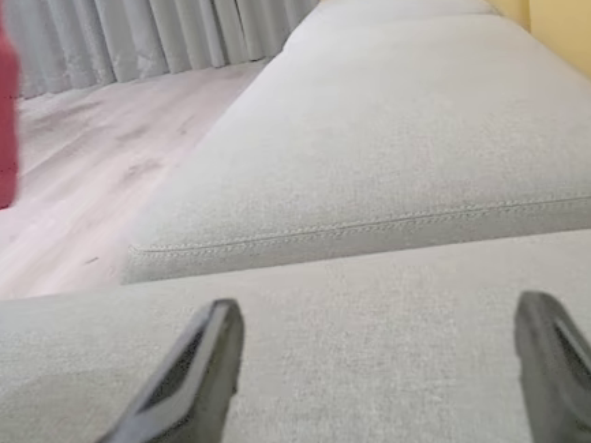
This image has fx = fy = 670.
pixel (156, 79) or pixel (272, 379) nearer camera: pixel (272, 379)
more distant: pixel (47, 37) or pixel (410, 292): pixel (47, 37)
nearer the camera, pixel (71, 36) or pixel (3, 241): pixel (3, 241)
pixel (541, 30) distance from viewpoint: 138 centimetres
